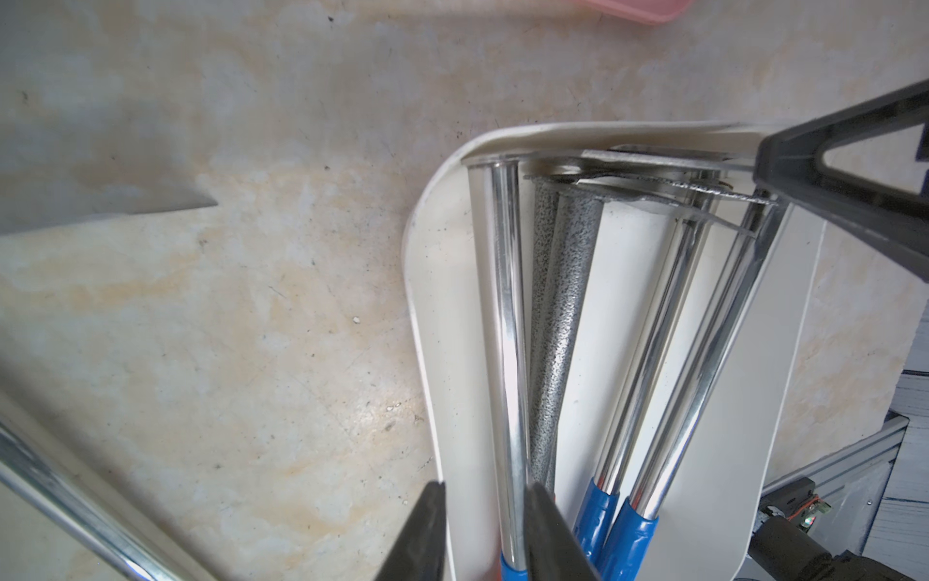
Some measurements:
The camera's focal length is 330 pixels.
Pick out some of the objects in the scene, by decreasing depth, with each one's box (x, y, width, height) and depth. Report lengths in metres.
1. metal tool with blue handle: [572, 479, 47, 84], 0.266 m
2. metal tool with blue handle: [598, 499, 60, 82], 0.248 m
3. shiny metal tube: [595, 195, 118, 300], 0.240 m
4. shiny metal tube: [629, 203, 157, 317], 0.203 m
5. shiny metal tube: [529, 194, 74, 289], 0.160 m

